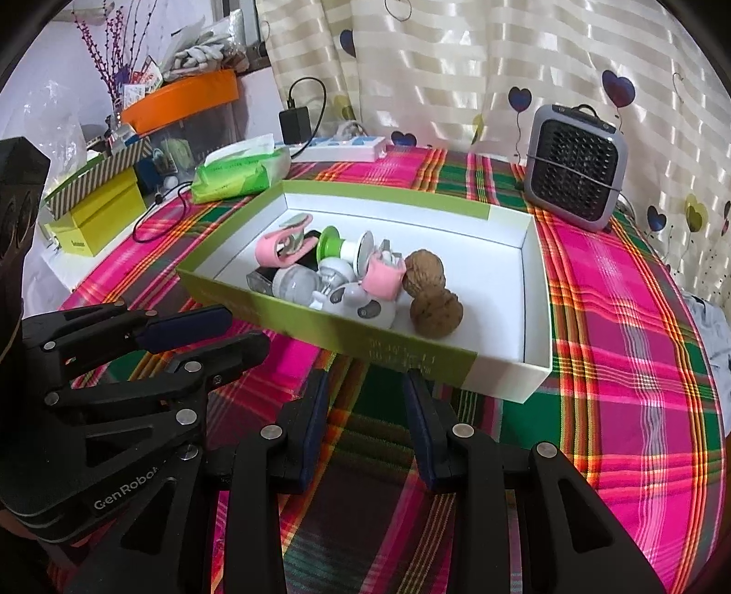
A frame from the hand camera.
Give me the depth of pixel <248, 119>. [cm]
51.5
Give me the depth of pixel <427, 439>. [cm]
7.4
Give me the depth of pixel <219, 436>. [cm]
12.2
